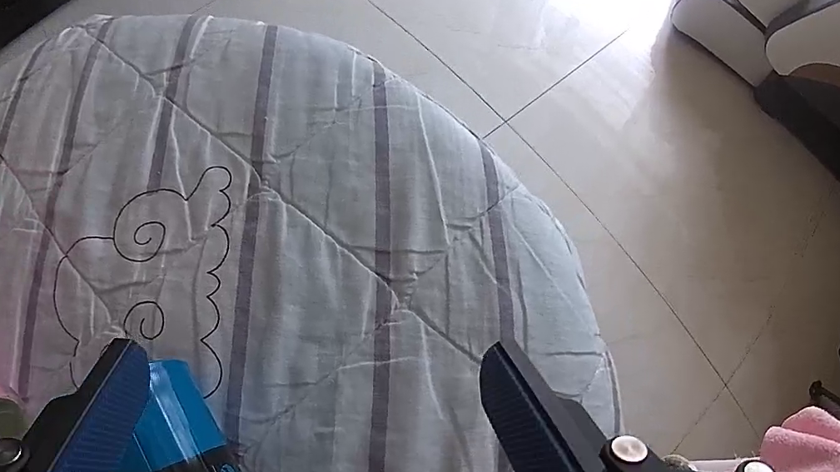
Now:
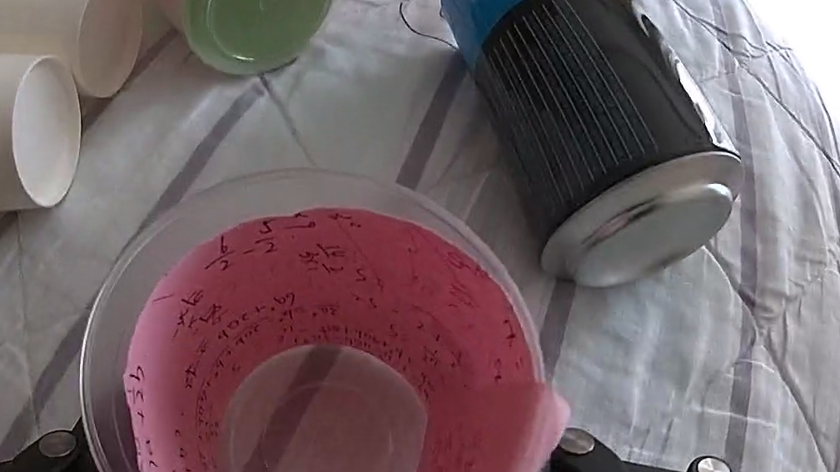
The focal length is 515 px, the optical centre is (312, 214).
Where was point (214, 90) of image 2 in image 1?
out of view
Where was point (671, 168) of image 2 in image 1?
out of view
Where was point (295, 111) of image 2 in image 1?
out of view
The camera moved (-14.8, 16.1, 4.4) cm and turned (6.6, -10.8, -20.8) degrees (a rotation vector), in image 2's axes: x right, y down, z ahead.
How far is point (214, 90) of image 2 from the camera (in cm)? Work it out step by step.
Same point in image 1: out of view, so can't triangulate
Estimated depth ≈ 19.6 cm
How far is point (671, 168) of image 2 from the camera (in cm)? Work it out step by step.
Same point in image 1: out of view, so can't triangulate
Estimated depth ≈ 9.2 cm
